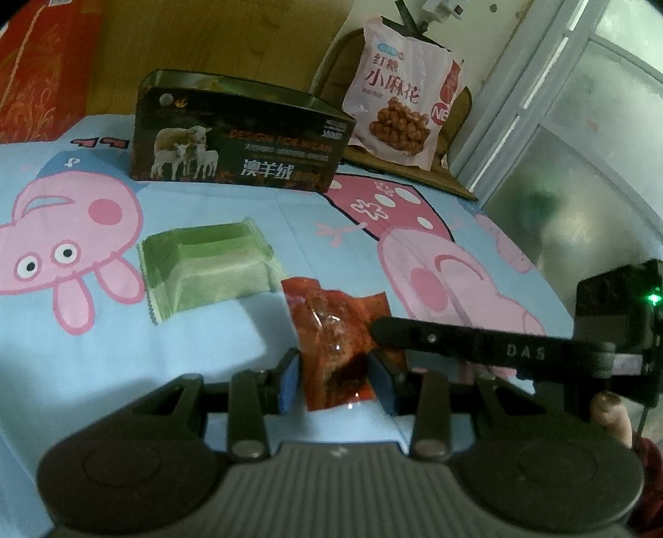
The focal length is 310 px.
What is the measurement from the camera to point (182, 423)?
6.5 cm

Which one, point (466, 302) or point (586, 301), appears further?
point (466, 302)

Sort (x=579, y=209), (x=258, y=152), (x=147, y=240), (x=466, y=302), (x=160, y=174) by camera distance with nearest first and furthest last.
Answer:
(x=147, y=240)
(x=160, y=174)
(x=258, y=152)
(x=466, y=302)
(x=579, y=209)

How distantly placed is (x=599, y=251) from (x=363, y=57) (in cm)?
55.3

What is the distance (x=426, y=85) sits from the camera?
0.421 m

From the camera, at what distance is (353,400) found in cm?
15.2

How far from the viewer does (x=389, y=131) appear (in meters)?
0.453

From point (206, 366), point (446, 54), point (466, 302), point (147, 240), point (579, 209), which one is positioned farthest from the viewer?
point (579, 209)

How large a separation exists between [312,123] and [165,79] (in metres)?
0.151

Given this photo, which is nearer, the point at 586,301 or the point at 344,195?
the point at 586,301

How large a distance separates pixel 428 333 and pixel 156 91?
0.257m

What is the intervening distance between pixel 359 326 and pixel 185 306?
0.317 feet

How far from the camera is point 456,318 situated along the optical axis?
256mm

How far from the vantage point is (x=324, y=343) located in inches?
5.73

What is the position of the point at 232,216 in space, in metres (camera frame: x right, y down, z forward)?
(-0.084, -0.055, 0.227)

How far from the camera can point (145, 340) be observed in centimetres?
13.2

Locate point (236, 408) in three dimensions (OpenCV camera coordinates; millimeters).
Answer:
(-27, 32, 75)

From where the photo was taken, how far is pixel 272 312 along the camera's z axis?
0.181m

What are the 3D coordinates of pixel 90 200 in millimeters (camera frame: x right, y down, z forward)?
(-189, -66, 172)

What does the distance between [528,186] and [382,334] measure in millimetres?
586

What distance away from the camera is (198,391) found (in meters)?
0.081

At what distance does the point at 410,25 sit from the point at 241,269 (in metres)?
0.544

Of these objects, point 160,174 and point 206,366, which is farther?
point 160,174
